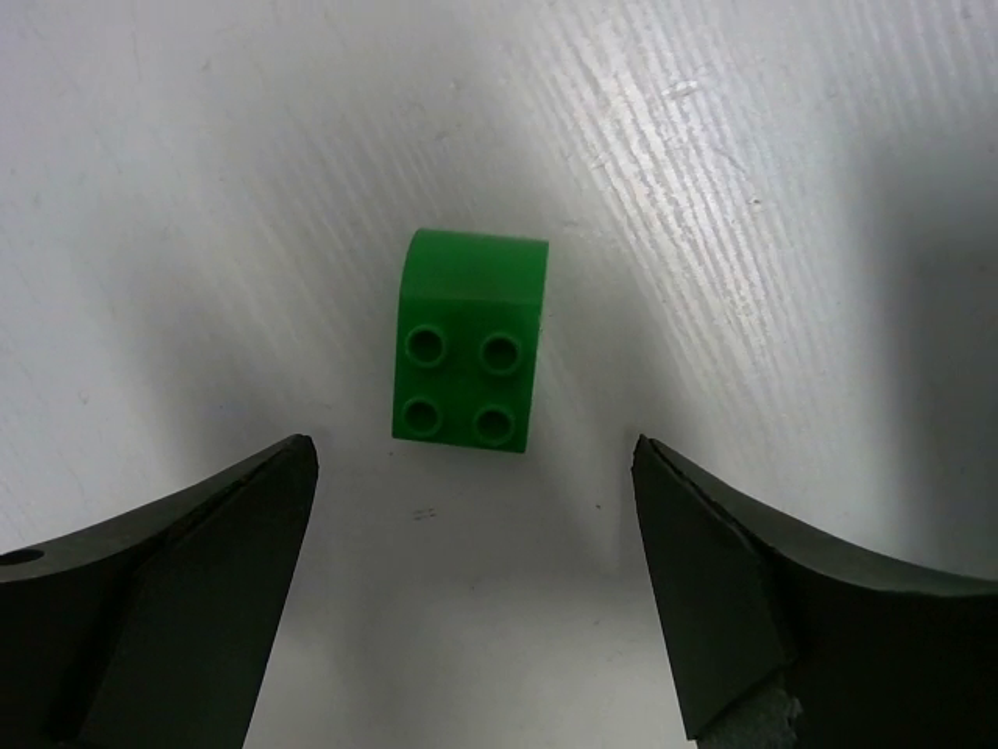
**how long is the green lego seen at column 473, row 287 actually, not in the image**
approximately 4.8 centimetres

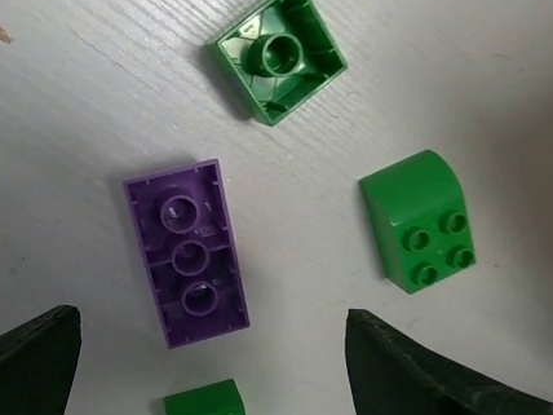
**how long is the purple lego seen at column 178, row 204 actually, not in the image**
approximately 6.2 centimetres

